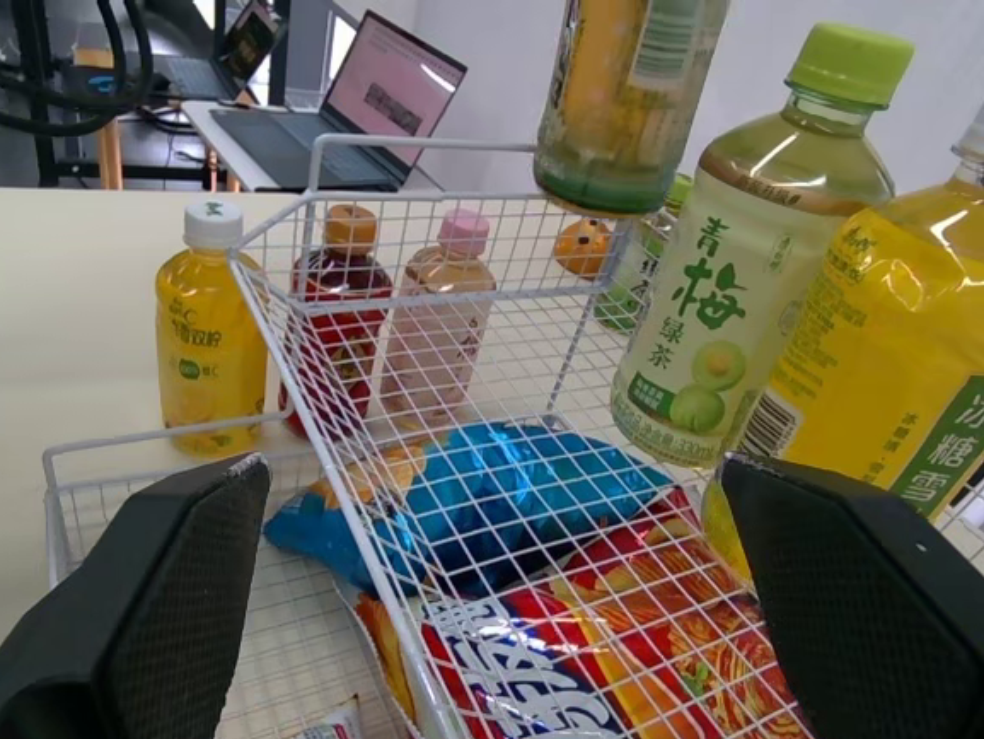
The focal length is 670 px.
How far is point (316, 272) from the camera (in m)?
0.383
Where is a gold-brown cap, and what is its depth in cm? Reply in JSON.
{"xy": [348, 222], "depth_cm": 36.4}
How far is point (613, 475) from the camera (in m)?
0.333
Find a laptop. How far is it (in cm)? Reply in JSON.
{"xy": [394, 86], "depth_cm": 117.9}
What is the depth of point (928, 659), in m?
0.062
